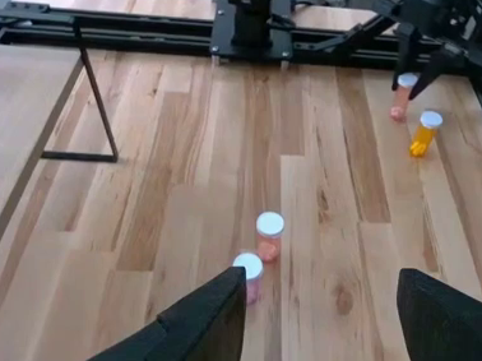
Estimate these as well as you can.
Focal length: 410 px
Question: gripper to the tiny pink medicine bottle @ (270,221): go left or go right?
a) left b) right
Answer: a

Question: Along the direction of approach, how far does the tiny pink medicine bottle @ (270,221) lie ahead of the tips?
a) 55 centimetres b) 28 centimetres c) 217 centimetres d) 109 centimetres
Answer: b

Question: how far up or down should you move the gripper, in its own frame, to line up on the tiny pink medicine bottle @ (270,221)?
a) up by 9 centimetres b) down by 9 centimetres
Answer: b

